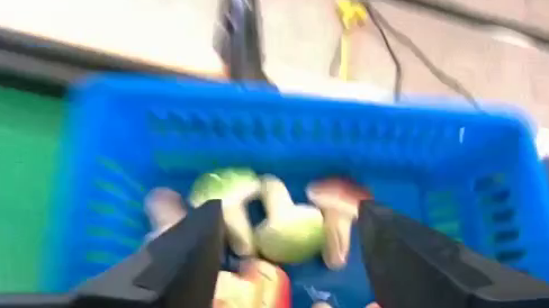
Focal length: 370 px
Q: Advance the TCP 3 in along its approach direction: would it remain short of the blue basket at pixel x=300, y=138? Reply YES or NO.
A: NO.
